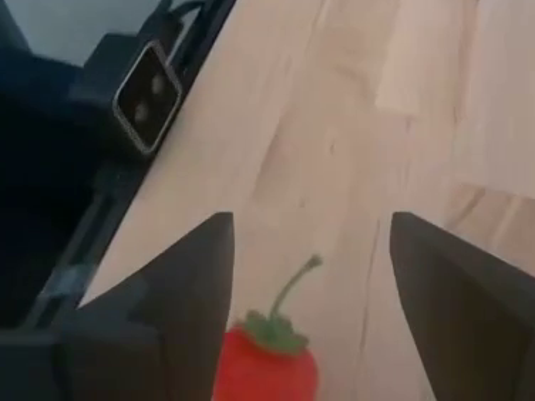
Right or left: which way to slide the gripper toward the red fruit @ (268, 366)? It's left for the red fruit @ (268, 366).
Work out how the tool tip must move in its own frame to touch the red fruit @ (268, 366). It's 1.3 centimetres to the left, 6.6 centimetres down and 2.2 centimetres forward.
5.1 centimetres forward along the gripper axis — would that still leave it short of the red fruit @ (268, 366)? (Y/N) N.
